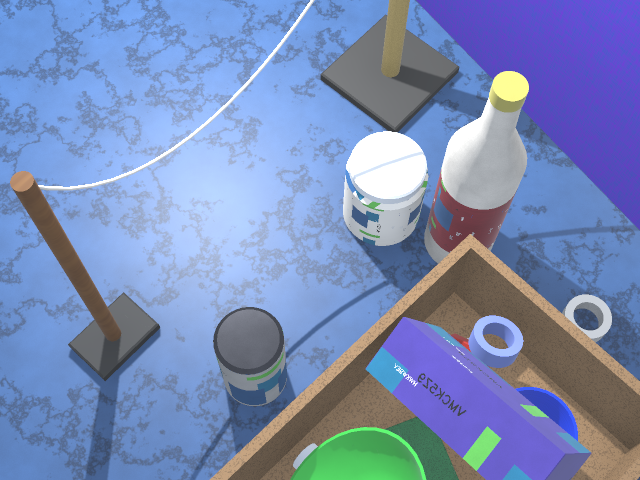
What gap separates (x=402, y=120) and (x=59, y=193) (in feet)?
1.329

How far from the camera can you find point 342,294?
39.47 inches

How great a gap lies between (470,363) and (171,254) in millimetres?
370

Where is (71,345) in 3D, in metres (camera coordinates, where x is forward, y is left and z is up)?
(0.960, 0.259, -0.110)

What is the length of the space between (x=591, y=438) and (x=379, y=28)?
54.3cm

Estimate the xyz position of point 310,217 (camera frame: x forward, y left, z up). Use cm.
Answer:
(104.1, 1.1, 2.5)

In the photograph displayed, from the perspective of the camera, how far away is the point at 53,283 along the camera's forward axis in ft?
3.298

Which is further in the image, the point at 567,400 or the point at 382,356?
the point at 567,400

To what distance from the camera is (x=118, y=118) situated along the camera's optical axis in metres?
1.095

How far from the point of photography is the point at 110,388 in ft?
3.138

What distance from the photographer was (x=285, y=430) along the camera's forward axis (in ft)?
2.756

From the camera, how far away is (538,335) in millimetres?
912

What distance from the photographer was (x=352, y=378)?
2.980 feet

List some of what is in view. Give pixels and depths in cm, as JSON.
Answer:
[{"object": "jar", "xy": [384, 188], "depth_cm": 92.9}]

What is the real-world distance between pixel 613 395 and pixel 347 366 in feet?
0.844

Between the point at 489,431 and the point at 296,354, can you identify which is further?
the point at 296,354

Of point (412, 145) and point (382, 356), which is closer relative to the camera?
point (382, 356)

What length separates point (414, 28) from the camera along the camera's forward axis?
1.154 meters
